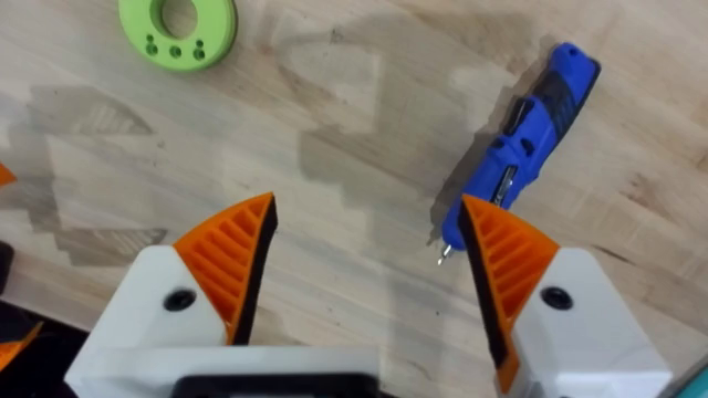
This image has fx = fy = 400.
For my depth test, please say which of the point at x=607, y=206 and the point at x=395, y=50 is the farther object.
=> The point at x=607, y=206
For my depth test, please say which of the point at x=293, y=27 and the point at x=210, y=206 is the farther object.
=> The point at x=210, y=206
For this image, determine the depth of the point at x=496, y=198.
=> About 35.9 cm
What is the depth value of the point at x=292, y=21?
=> About 34.6 cm
